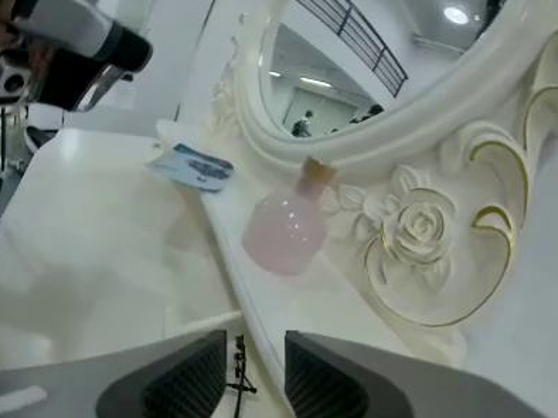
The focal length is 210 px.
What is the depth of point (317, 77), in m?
3.571
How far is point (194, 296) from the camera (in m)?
0.250
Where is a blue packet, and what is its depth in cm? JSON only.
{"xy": [190, 167], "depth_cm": 31.4}
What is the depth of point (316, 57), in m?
3.099
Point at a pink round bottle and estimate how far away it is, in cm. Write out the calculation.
Location: (286, 231)
Endpoints: (267, 268), (321, 161)
Size in pixels = sqrt((321 - 267)^2 + (268 - 161)^2) = 120 px
True size ≈ 10.6 cm
Depth = focal length * true size / size in pixels = 210 * 10.6 / 120 = 18.6 cm
